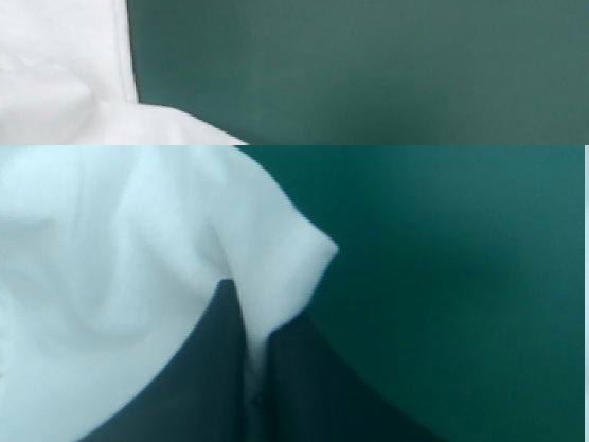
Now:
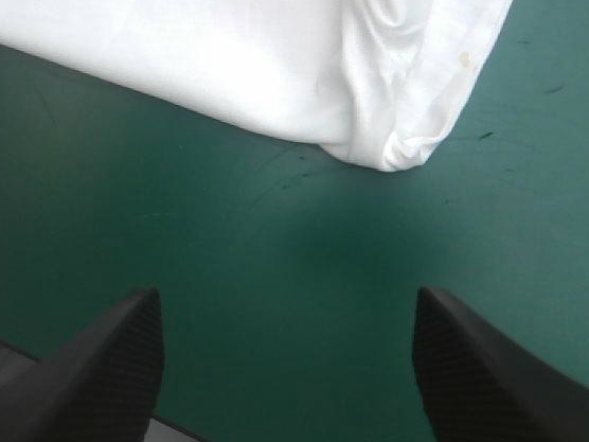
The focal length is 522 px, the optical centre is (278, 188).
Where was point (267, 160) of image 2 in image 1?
out of view
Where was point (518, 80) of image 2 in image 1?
out of view
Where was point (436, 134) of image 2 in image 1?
out of view
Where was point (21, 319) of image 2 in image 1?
out of view
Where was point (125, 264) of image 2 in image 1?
out of view
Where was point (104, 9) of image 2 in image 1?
out of view
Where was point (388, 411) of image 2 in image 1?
out of view
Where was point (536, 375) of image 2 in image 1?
on the gripper
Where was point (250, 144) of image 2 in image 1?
out of view
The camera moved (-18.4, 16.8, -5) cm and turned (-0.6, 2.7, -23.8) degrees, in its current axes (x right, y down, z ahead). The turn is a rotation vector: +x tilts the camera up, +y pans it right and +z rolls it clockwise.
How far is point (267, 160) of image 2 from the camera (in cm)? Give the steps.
Same point in image 1: out of view, so can't triangulate
Depth by eye ≈ 24.7 cm
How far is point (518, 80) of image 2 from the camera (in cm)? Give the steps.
Same point in image 1: out of view, so can't triangulate
Depth by eye ≈ 22.5 cm
